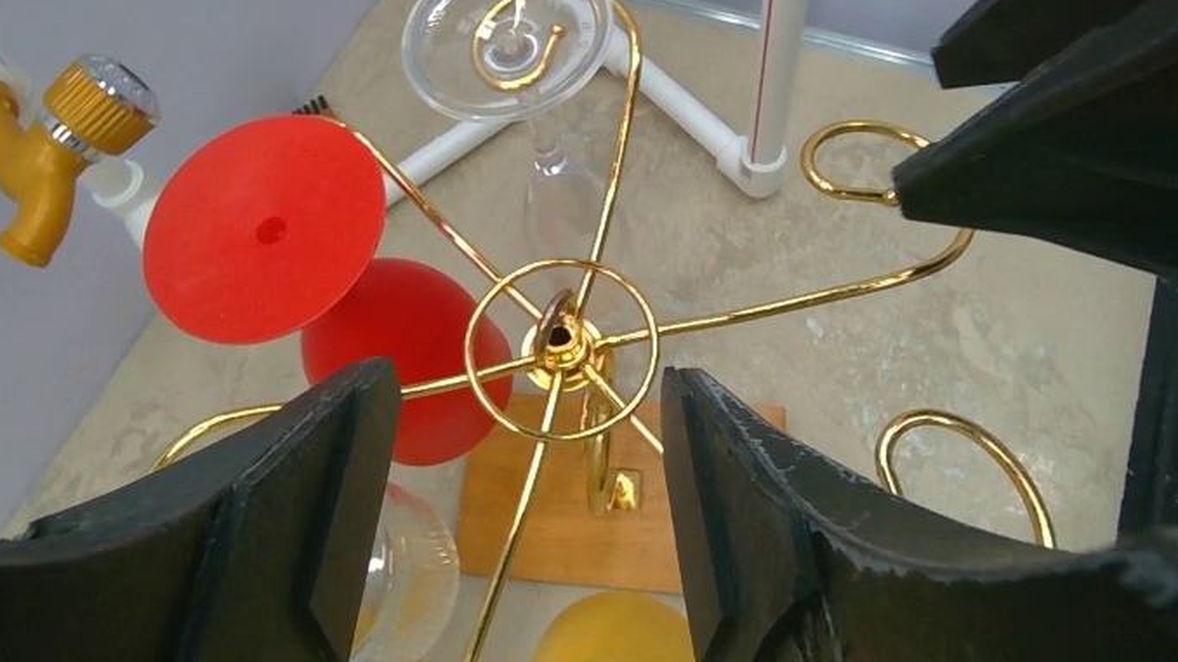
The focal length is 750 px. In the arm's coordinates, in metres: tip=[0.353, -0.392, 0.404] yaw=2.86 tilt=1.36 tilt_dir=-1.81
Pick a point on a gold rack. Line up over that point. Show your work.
Gold rack: at (567, 357)
Spot straight below the gripper: (643, 576)
Gap right in the image ~ -0.001 m
Gap up in the image ~ 0.026 m
Image right, in the arm's axes = (cos(yaw), sin(yaw)) = (cos(2.86), sin(2.86)) = (-0.961, 0.278)
Image up, in the arm's axes = (-sin(yaw), cos(yaw)) = (-0.278, -0.961)
Move = gap right * image right + gap up * image up = -0.001 * (-0.961, 0.278) + 0.026 * (-0.278, -0.961) = (-0.006, -0.025) m
Goal = tip + move = (0.353, -0.392) + (-0.006, -0.025) = (0.347, -0.417) m
Length of the move = sqrt((-0.006)**2 + (-0.025)**2) = 0.026 m
Lined up before moving (within 0.02 m)? 0.026 >= 0.02, so no
